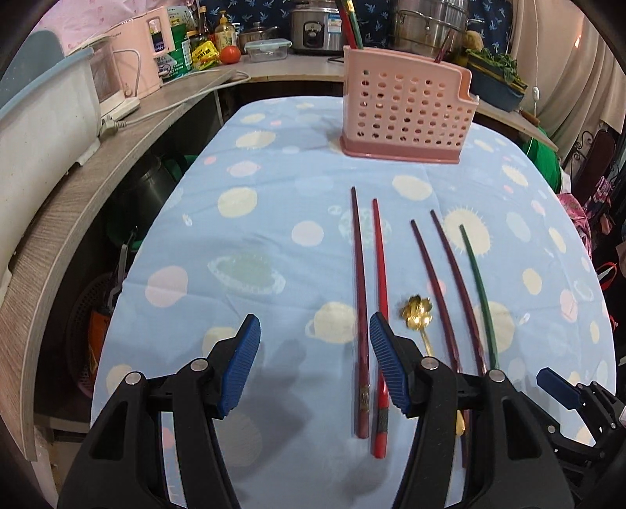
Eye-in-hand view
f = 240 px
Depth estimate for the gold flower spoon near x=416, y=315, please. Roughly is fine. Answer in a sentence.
The gold flower spoon near x=416, y=315 sits about 17 centimetres away.
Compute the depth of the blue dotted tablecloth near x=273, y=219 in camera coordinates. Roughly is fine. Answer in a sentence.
I'd estimate 24 centimetres.
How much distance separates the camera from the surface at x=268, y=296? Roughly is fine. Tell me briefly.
Roughly 19 centimetres.
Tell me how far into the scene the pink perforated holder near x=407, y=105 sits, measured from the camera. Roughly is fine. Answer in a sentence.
It's roughly 23 centimetres from the lens.
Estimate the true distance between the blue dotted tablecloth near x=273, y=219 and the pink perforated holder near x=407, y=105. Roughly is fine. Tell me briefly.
Looks like 21 centimetres.
